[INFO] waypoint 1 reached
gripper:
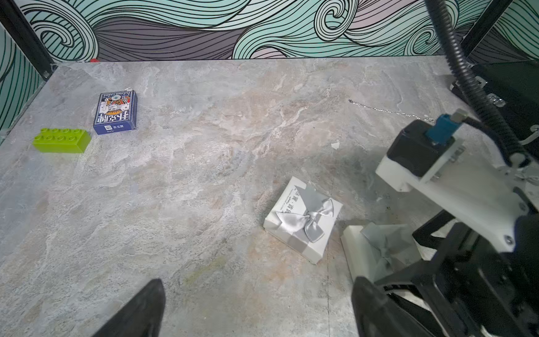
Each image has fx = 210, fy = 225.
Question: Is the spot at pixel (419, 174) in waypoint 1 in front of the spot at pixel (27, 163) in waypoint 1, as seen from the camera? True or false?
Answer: True.

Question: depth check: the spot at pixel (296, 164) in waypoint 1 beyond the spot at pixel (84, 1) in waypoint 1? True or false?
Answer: False.

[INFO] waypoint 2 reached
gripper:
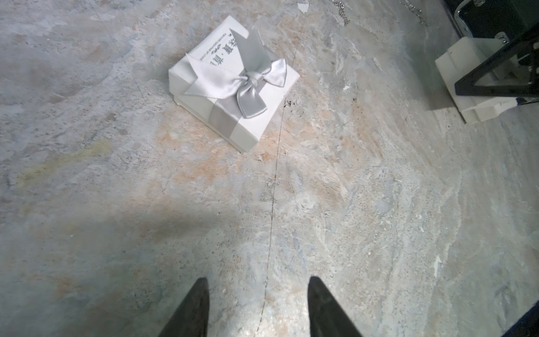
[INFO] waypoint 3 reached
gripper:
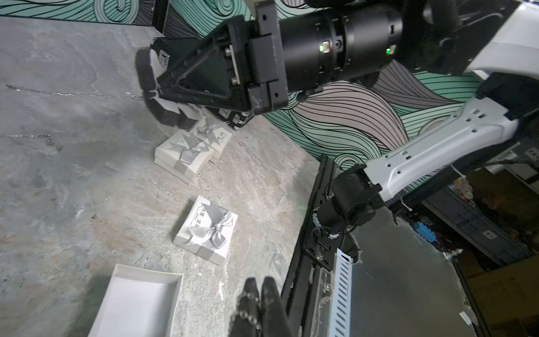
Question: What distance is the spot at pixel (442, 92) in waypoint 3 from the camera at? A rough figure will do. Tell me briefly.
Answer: Looks like 22 inches.

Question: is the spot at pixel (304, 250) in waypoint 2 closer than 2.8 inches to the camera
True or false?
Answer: False.

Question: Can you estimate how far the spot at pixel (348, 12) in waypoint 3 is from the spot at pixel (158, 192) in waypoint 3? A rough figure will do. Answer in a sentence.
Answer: They're about 13 inches apart.

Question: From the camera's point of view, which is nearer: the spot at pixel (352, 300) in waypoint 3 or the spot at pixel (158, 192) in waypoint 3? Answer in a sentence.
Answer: The spot at pixel (158, 192) in waypoint 3 is closest.

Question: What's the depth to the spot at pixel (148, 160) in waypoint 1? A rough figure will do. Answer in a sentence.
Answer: I'd estimate 12 inches.

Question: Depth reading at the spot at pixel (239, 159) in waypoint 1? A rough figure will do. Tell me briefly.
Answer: Roughly 13 inches from the viewpoint.

